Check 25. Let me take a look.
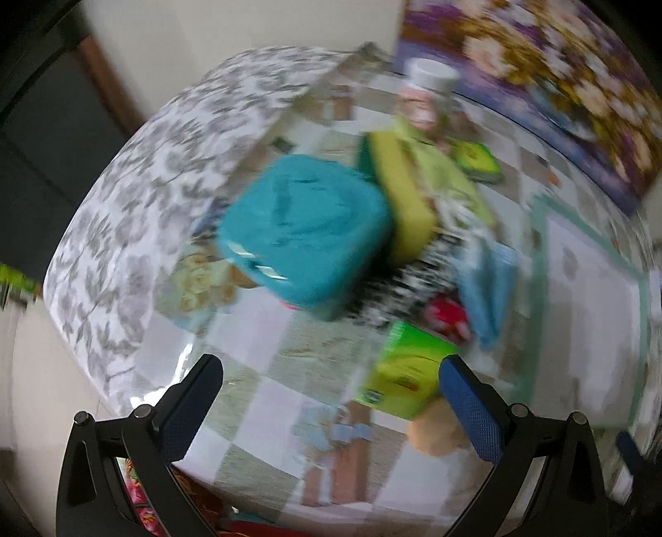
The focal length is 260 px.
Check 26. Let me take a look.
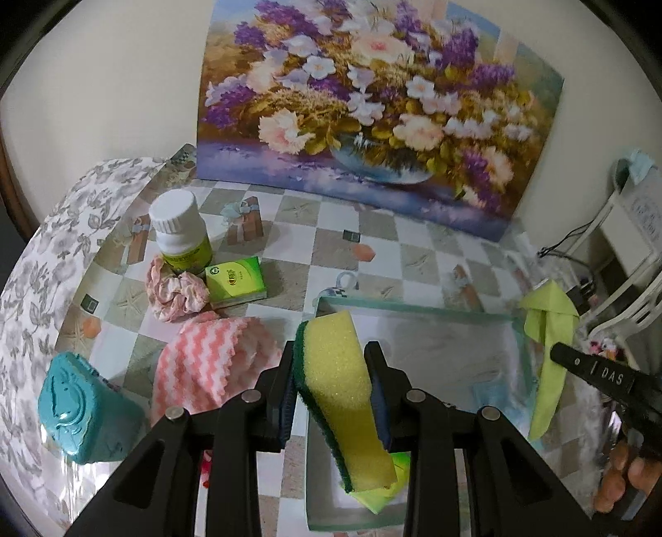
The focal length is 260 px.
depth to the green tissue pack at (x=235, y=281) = 25.6cm
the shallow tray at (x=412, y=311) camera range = 27.6cm
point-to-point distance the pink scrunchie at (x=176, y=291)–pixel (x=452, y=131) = 42.6cm
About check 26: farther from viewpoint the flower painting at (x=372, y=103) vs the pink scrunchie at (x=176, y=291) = The flower painting
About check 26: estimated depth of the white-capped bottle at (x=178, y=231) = 20.4cm
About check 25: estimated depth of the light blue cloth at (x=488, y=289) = 13.4cm
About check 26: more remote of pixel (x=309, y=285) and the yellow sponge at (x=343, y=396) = Pixel (x=309, y=285)
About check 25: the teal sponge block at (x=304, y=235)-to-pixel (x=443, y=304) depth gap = 5.2cm
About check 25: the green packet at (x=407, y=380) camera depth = 14.8cm
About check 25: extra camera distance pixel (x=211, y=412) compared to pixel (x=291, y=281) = 5.8cm
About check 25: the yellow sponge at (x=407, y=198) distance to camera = 14.5cm
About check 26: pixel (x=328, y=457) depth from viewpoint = 19.3cm
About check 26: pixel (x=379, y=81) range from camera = 26.6cm
